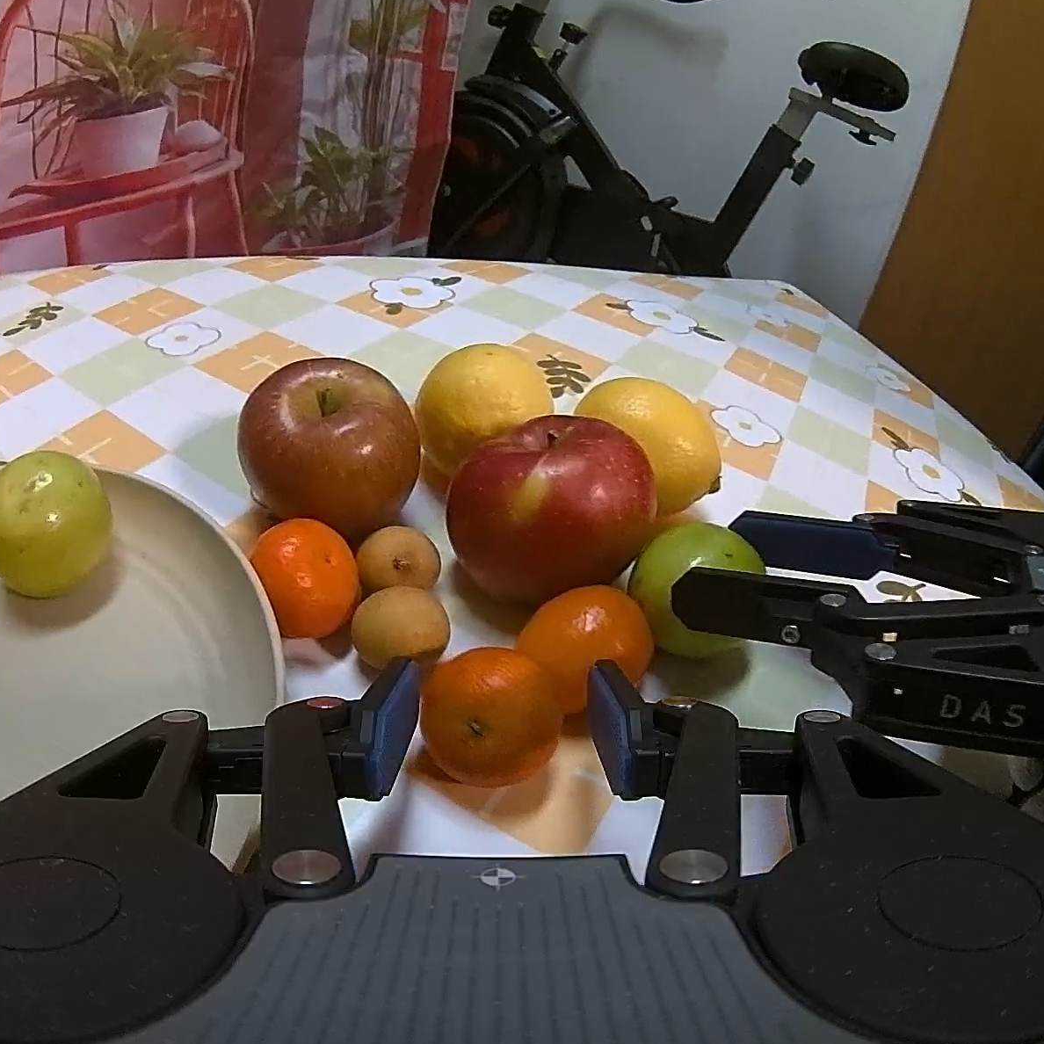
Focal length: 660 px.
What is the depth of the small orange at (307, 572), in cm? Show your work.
Real size ≈ 3.6 cm
Edge pixels: (286, 521), (333, 632)
Apparent size = √((333 - 286)² + (632 - 521)²) = 121 px
Distance from the camera = focal length × real size / apparent size = 660 × 3.6 / 121 = 19.6 cm
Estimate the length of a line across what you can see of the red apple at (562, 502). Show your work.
Real size ≈ 6.8 cm
Edge pixels: (449, 537), (652, 476)
Apparent size = √((652 - 449)² + (537 - 476)²) = 212 px
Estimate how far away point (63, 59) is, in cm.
50.0
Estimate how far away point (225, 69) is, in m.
0.71
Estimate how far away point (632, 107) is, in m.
1.29
